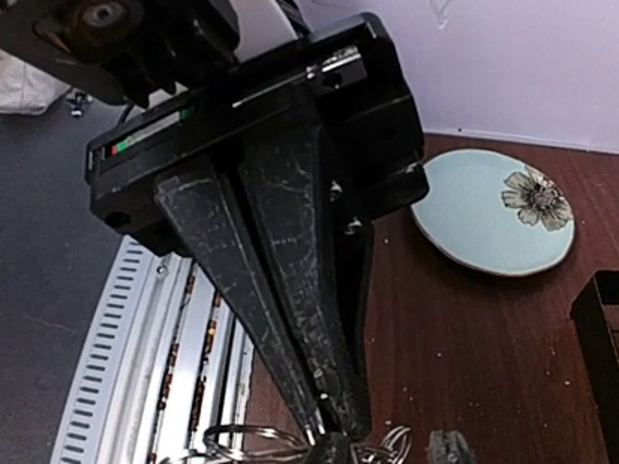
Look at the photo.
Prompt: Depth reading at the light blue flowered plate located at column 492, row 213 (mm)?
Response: 553 millimeters

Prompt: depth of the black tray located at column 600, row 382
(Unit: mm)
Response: 384 millimeters

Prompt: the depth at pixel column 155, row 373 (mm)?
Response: 418 millimeters

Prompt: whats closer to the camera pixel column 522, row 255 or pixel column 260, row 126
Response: pixel column 260, row 126

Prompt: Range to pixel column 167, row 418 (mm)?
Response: 392 millimeters

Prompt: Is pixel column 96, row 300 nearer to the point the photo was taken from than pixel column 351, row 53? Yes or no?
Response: no

